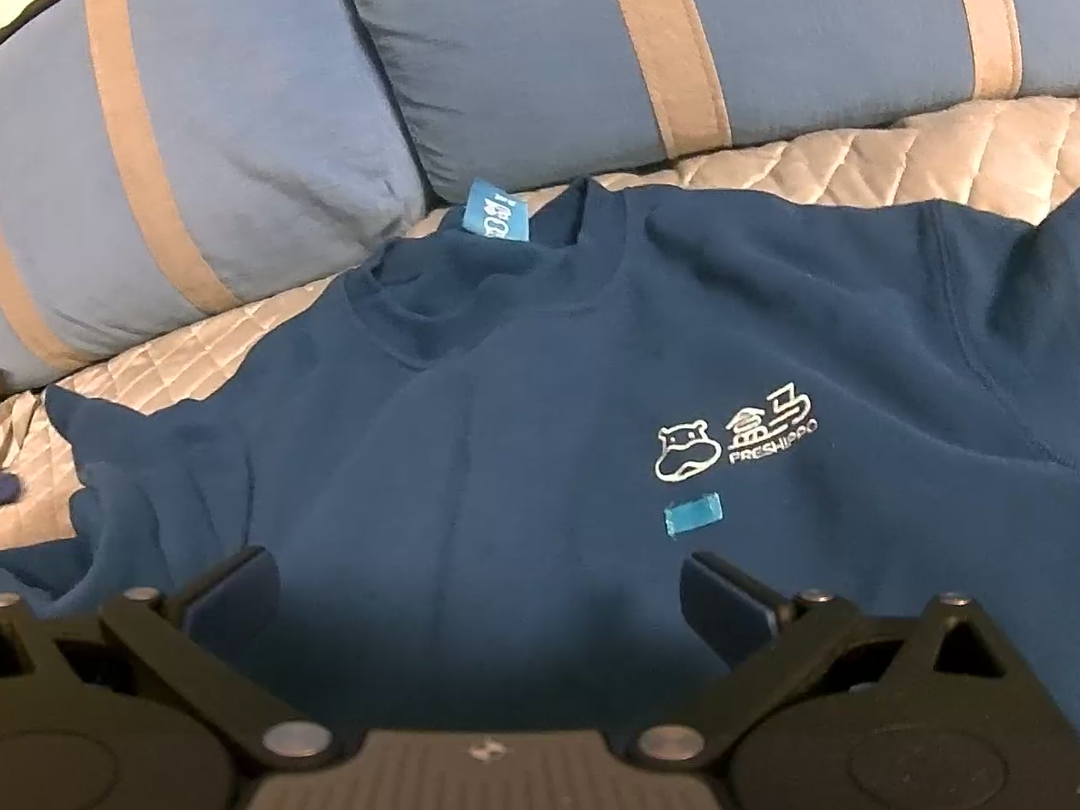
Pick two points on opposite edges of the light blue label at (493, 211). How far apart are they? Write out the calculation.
True span ~ 3.7 cm
Edges: (464, 204), (529, 221)
Span in pixels = sqrt((529 - 464)**2 + (221 - 204)**2) = 67 px
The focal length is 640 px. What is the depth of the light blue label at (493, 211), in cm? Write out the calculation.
Distance = focal length * true span / span in pixels = 640 * 3.7 / 67 = 35.3 cm
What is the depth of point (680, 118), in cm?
34.2
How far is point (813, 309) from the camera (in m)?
0.231
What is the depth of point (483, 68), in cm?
35.0
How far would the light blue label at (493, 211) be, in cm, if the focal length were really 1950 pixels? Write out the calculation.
Distance = focal length * true span / span in pixels = 1950 * 3.7 / 67 = 107.7 cm
